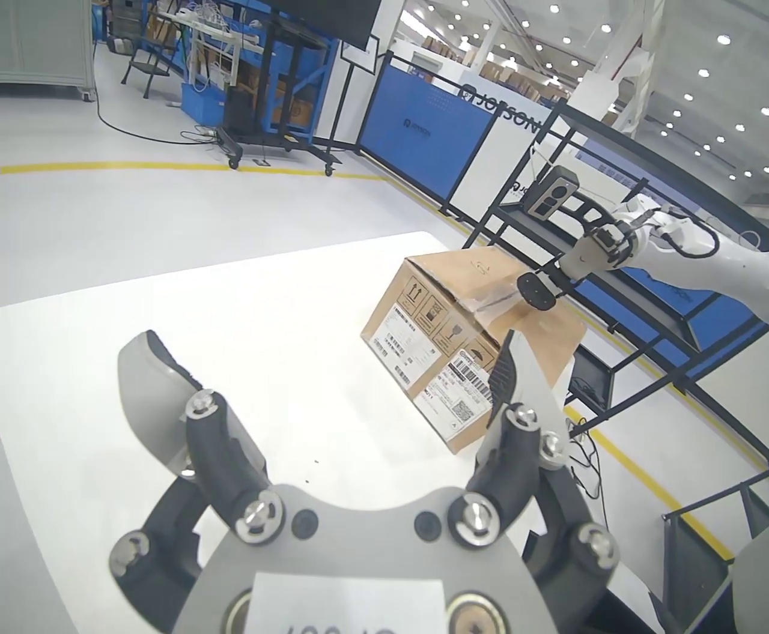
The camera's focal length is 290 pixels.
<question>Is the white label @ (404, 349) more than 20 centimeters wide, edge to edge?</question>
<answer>No.</answer>
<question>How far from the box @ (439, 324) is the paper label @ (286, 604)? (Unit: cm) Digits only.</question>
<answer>35.3</answer>
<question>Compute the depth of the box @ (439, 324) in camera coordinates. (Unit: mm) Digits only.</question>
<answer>377</answer>
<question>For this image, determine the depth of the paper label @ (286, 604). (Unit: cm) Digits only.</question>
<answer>4.3</answer>
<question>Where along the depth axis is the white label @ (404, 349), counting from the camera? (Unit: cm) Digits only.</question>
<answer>42.8</answer>
